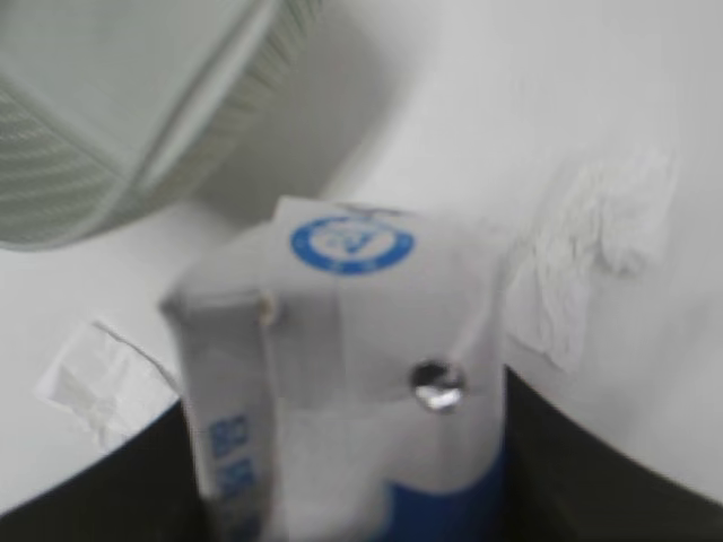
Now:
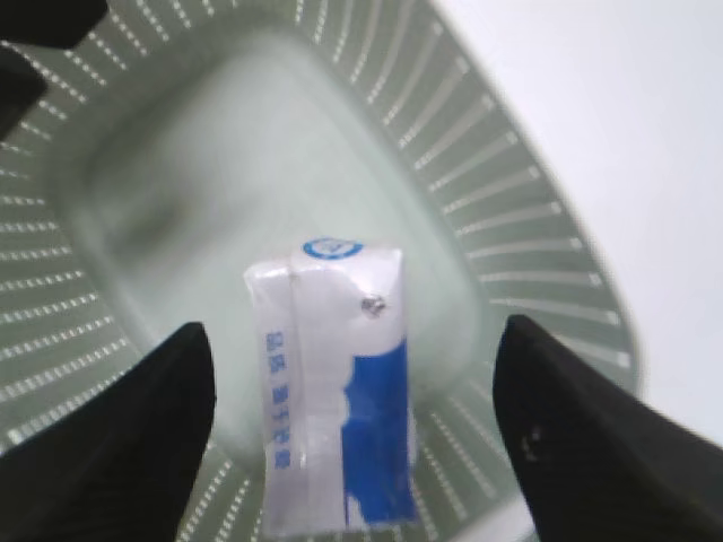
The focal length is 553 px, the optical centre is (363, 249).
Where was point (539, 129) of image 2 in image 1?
out of view
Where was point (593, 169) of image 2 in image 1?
out of view
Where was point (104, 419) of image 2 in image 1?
on the gripper
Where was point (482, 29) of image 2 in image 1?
out of view
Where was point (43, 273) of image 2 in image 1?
out of view
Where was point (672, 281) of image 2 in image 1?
out of view
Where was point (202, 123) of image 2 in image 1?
out of view
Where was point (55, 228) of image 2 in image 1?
out of view
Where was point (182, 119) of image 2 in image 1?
out of view
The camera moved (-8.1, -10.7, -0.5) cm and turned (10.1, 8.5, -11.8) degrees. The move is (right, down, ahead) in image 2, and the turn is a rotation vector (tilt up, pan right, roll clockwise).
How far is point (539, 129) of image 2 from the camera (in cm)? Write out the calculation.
In image 1: out of view, so can't triangulate
Estimated depth ≈ 28.4 cm
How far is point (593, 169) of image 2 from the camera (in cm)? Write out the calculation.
In image 1: out of view, so can't triangulate
Estimated depth ≈ 28.5 cm
